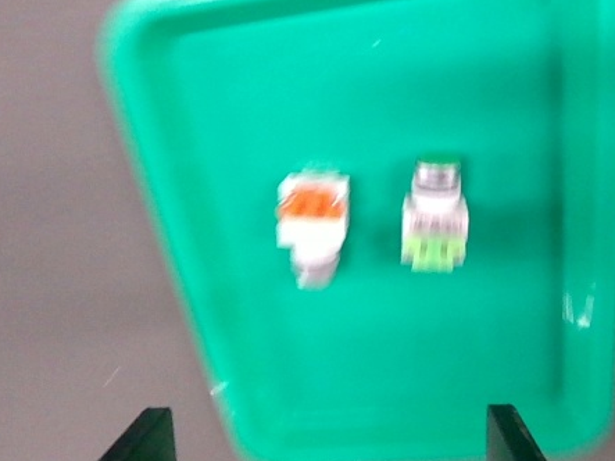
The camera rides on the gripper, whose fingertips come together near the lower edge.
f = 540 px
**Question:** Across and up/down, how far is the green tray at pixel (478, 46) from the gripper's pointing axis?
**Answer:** right: 0.071 metres, up: 0.155 metres

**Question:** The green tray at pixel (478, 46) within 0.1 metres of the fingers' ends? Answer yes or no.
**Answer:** no

